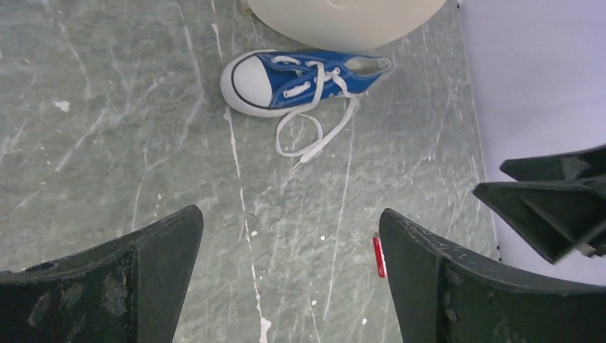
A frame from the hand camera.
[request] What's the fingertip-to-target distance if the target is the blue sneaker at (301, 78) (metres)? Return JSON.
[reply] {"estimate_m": 0.302}
